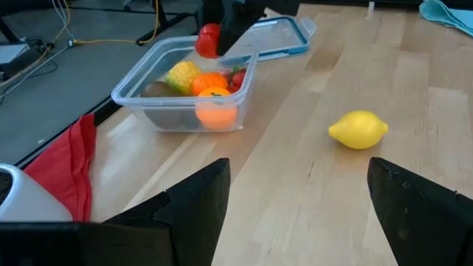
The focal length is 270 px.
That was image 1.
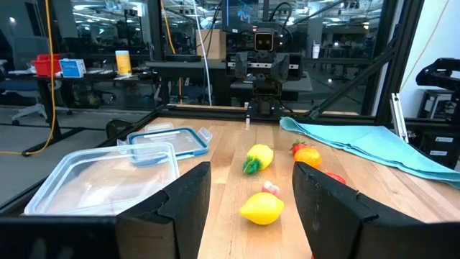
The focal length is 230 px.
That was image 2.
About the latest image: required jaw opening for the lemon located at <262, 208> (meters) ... 0.047
